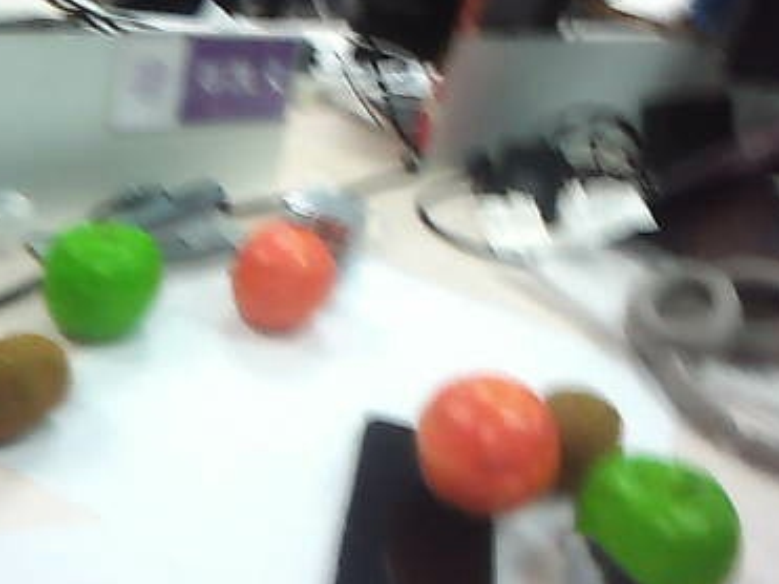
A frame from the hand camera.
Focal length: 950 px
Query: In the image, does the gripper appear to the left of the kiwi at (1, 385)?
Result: No
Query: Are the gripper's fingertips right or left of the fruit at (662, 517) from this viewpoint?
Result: left
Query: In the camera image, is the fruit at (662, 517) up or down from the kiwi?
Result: down
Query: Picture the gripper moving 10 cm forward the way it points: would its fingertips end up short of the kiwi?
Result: Yes
